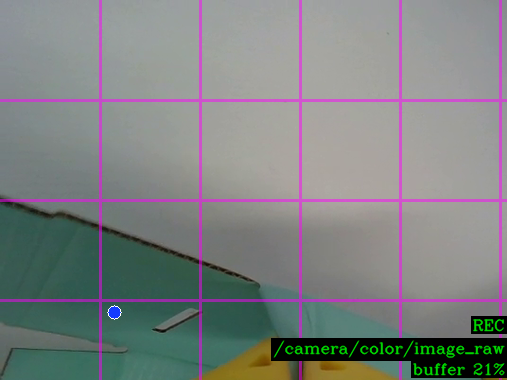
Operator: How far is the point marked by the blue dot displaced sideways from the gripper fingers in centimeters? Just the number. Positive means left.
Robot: +8.5
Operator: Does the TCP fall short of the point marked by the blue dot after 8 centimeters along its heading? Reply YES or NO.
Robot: NO.
